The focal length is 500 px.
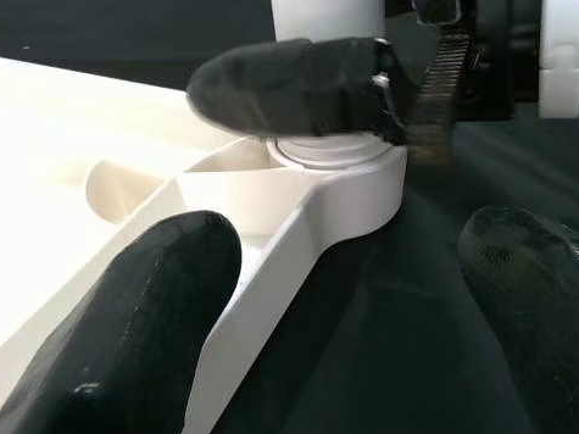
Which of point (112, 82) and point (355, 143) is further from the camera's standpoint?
point (112, 82)

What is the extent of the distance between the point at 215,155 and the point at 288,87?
0.214 feet

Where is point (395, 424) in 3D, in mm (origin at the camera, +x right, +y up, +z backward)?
(33, -64, -154)

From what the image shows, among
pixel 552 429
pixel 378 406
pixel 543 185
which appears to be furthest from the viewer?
pixel 543 185

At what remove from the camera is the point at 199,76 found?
0.163m

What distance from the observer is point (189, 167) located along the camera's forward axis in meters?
0.193

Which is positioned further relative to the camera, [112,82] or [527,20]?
[112,82]

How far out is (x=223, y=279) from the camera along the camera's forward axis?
3.60 inches

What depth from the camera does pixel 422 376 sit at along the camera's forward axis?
165mm

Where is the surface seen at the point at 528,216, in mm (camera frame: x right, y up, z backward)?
(41, 0, -85)

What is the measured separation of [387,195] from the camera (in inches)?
7.55

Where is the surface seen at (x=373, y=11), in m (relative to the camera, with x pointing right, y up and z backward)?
(0.027, 0.067, -0.157)

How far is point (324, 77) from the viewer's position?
0.132 meters

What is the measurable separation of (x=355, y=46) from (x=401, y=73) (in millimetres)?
14

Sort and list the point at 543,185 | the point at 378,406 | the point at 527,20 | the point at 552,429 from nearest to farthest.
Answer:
the point at 552,429
the point at 527,20
the point at 378,406
the point at 543,185

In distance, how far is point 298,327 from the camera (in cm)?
18.6

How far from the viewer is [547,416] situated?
71 millimetres

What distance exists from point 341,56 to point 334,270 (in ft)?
0.318

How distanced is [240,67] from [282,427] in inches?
4.45

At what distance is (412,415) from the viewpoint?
0.511ft

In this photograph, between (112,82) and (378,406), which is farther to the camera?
(112,82)

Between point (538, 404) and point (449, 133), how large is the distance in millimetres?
72

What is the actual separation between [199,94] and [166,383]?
0.115 m
